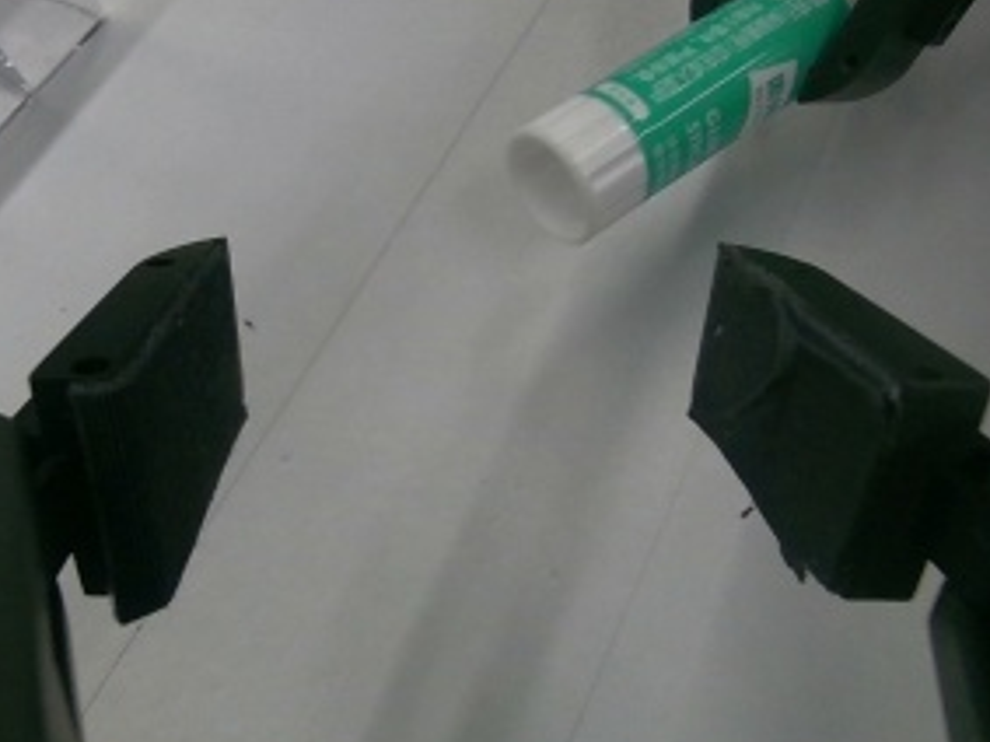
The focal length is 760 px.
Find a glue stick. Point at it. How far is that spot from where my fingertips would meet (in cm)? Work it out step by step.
Where the fingertips would meet: at (453, 334), depth ≈ 10.8 cm
Glue stick: at (596, 155), depth ≈ 13.4 cm
Forward = object depth − fingertip depth = 13.4 − 10.8 = 2.6 cm
Right of the fingertips ≈ 2.6 cm
Down from the fingertips ≈ -3.3 cm
Straight-line distance = √(forward² + right² + down²) = √(2.6² + 2.6² + (-3.3)²) = 4.9 cm
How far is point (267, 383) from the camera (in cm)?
19.1
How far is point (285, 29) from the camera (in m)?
0.250
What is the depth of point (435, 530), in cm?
16.7
